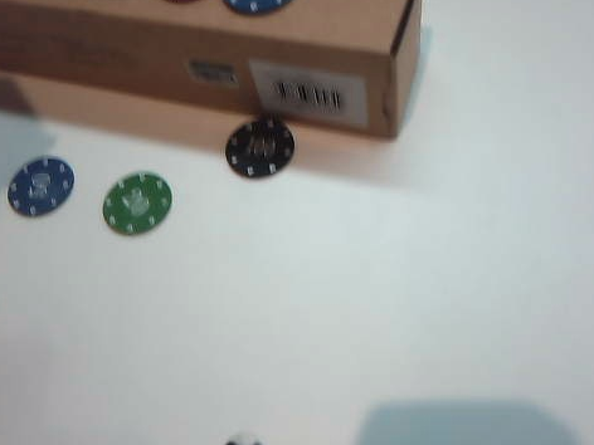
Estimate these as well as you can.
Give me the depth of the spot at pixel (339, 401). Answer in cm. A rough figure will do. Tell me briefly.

Roughly 25 cm.

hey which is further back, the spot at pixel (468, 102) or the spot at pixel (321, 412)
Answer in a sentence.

The farther one is the spot at pixel (468, 102).

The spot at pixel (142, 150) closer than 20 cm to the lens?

no

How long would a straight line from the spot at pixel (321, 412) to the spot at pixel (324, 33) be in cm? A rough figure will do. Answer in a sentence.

I'd say 17 cm.

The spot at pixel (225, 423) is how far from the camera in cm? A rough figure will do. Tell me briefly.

Roughly 26 cm.

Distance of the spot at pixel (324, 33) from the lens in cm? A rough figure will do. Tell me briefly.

Looks like 26 cm.

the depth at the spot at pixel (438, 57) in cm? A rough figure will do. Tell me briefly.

33 cm from the camera.

